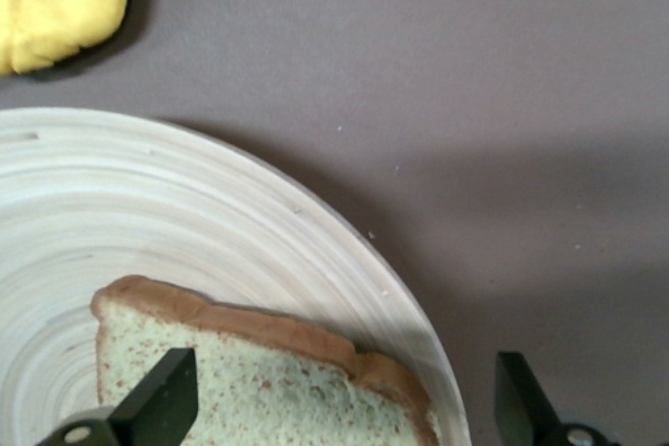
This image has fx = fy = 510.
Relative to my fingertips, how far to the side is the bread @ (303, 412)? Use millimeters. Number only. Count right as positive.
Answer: -18
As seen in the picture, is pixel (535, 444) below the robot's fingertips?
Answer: yes
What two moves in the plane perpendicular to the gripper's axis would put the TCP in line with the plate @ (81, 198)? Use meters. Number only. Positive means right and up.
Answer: [-0.109, 0.047]
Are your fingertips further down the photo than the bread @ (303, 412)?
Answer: no
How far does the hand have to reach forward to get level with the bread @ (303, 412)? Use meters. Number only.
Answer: 0.018
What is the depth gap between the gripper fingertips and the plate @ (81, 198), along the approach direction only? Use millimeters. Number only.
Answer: 44
